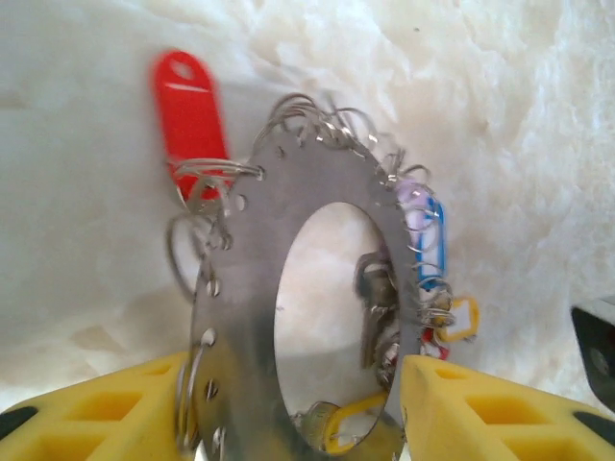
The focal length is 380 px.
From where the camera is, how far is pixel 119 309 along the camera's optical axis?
0.12 meters

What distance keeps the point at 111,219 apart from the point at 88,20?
0.06 metres

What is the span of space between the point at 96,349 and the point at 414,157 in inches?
6.49

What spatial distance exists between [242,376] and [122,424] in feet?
0.12

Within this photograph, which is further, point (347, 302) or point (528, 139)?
point (528, 139)

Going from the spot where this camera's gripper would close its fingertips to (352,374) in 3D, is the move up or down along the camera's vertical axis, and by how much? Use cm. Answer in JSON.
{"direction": "down", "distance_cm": 3.2}

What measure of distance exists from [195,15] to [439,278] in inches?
6.85

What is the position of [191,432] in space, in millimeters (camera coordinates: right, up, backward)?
(-24, -44, -82)

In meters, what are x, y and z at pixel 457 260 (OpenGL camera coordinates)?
(0.093, -0.016, -0.224)

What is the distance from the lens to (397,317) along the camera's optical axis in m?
0.18

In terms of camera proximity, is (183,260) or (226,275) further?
(183,260)

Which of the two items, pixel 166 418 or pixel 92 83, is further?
pixel 92 83

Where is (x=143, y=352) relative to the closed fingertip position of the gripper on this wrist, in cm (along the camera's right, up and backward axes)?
(-5.2, -0.5, -2.9)

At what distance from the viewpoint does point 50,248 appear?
10.7 cm

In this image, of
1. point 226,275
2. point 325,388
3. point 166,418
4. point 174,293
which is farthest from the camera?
point 325,388

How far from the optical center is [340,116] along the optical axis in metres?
0.17

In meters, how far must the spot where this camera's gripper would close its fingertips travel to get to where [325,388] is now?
0.08

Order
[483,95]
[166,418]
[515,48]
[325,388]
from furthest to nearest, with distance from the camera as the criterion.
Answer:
[515,48]
[483,95]
[325,388]
[166,418]

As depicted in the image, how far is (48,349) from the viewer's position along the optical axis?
0.352 ft

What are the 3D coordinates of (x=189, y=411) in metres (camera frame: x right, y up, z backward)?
(-0.024, -0.039, -0.081)

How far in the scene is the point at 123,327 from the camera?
0.12m

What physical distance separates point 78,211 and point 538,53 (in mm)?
315

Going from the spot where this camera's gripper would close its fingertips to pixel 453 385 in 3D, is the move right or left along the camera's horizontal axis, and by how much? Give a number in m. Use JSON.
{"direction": "right", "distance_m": 0.029}

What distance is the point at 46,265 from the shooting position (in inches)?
4.18

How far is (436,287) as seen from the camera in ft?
0.70

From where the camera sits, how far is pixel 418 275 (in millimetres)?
189

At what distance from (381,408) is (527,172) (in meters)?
0.20
